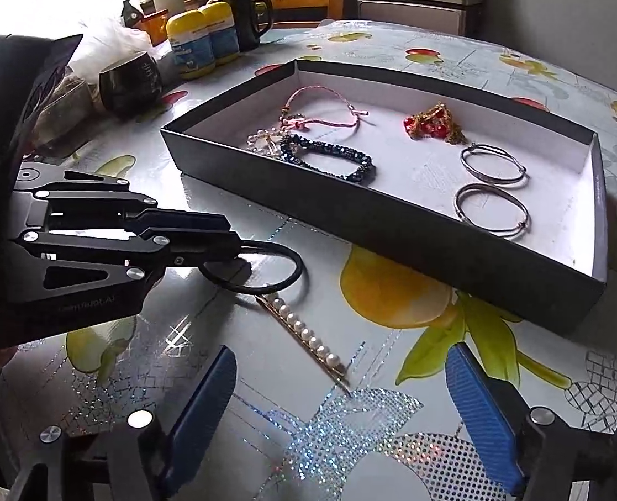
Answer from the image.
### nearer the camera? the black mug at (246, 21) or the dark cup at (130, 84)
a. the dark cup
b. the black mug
a

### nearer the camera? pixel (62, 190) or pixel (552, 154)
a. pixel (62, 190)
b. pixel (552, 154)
a

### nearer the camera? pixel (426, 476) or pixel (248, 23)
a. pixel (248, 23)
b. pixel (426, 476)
b

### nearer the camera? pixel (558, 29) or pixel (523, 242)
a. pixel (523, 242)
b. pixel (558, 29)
a

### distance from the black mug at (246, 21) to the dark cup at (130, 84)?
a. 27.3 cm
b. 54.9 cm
a

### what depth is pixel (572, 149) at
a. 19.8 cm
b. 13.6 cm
a

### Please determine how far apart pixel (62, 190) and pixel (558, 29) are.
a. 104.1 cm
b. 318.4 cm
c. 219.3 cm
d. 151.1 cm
d

